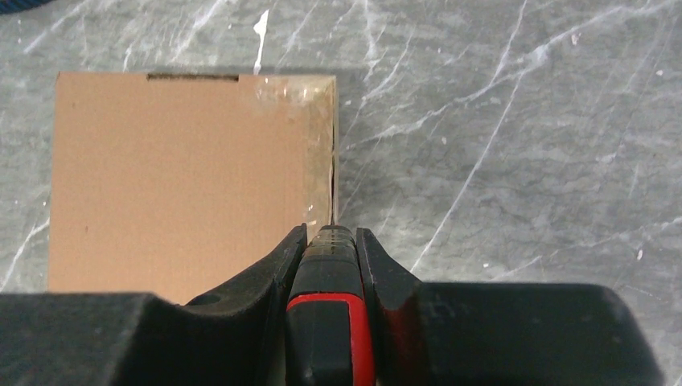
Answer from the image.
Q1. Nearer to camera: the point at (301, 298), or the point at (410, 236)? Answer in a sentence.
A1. The point at (301, 298) is closest.

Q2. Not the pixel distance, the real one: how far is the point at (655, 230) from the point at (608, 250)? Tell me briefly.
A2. Looks like 4.3 cm.

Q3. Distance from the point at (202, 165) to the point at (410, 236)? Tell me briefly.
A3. About 16.7 cm.

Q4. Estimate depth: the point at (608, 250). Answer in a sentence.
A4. The camera is 28.7 cm from the point at (608, 250).

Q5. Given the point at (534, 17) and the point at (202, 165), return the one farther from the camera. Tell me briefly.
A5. the point at (534, 17)

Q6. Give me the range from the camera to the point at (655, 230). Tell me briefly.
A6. Approximately 28.7 cm.

